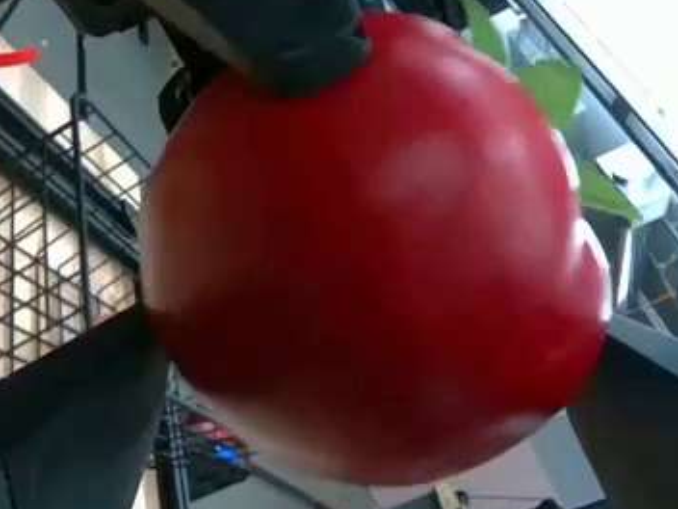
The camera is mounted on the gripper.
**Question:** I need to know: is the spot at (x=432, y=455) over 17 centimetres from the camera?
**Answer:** No.

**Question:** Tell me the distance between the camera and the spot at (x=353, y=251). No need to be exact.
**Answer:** 7 centimetres.

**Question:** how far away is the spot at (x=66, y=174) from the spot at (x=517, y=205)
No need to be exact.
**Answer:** 61 centimetres.

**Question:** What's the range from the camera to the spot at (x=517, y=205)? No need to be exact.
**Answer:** 7 centimetres.

